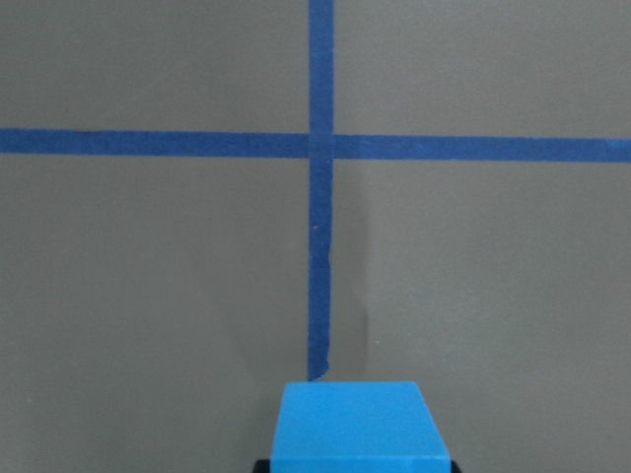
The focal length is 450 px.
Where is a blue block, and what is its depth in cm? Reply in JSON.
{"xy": [338, 428], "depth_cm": 13.5}
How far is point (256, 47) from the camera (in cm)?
18.1
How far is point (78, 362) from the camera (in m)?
0.202
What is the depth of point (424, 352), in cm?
20.7
